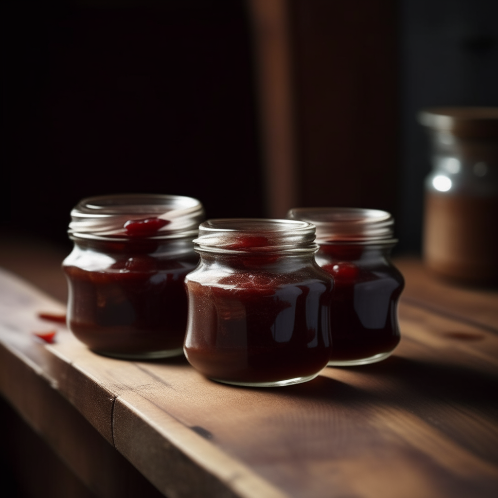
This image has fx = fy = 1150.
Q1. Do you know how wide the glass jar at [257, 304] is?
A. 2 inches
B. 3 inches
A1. B.

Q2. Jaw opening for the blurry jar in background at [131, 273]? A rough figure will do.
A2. 3 inches

